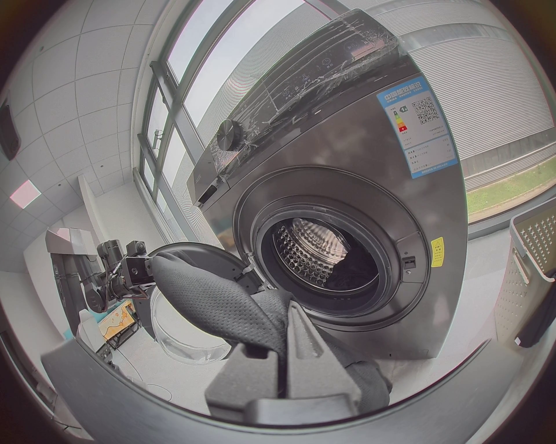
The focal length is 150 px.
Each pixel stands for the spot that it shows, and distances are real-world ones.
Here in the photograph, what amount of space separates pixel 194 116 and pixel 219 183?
4.818ft

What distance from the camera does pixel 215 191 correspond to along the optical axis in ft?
1.184

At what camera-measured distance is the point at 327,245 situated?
0.600 m

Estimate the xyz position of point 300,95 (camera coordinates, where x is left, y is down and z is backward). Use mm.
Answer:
(-29, -164, -159)

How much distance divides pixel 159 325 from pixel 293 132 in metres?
0.627

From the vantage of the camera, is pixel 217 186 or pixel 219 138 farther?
pixel 217 186

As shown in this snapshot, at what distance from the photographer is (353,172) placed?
184 mm

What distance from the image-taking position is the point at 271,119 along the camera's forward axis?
19.6 cm

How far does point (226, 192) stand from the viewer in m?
0.338

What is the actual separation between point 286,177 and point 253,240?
198 mm

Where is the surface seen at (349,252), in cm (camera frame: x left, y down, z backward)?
(-25.3, 10.8, -49.7)

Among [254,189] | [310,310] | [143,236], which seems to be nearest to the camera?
[254,189]

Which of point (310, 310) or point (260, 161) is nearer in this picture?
point (260, 161)

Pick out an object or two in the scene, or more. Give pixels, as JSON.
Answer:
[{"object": "garment", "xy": [219, 301]}]

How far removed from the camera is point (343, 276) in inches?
17.14

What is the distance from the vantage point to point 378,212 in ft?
0.637

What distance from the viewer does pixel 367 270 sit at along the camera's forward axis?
0.406 meters

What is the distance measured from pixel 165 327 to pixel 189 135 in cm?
155.2
